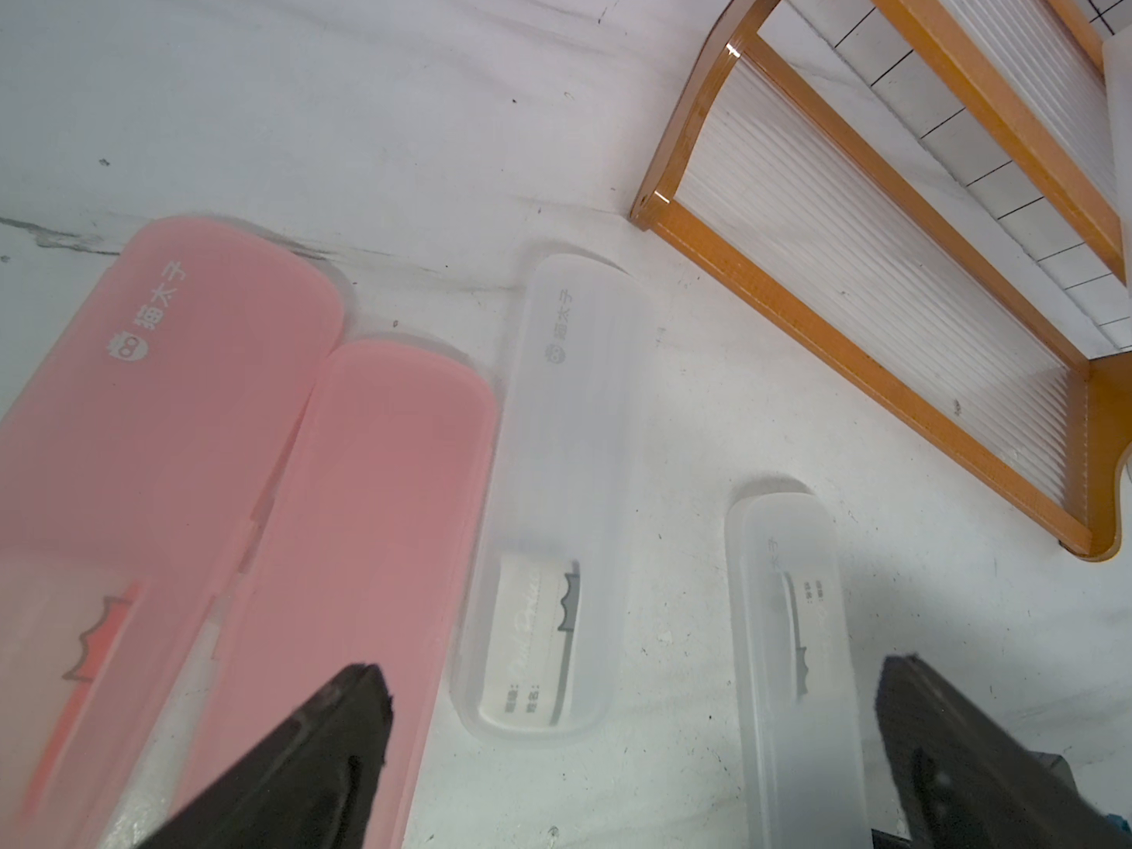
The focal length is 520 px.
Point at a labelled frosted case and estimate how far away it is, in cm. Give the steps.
Pixel: (543, 614)
Opposite edges: (489, 488), (626, 515)
Apparent size = √((626 - 489)² + (515 - 488)²) = 140 px
Physical size ≈ 7.2 cm
Distance = focal length · physical size / apparent size = 520 · 7.2 / 140 = 26.7 cm
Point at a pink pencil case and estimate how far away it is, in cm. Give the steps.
Pixel: (352, 585)
Opposite edges: (252, 564), (456, 614)
Apparent size = √((456 - 252)² + (614 - 564)²) = 210 px
Physical size ≈ 7.9 cm
Distance = focal length · physical size / apparent size = 520 · 7.9 / 210 = 19.6 cm
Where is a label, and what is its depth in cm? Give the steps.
Pixel: (527, 666)
Opposite edges: (490, 637), (570, 648)
Apparent size = √((570 - 490)² + (648 - 637)²) = 81 px
Physical size ≈ 3.8 cm
Distance = focal length · physical size / apparent size = 520 · 3.8 / 81 = 24.4 cm
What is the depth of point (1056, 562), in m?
0.470
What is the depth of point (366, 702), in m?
0.085
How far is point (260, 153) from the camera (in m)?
0.227
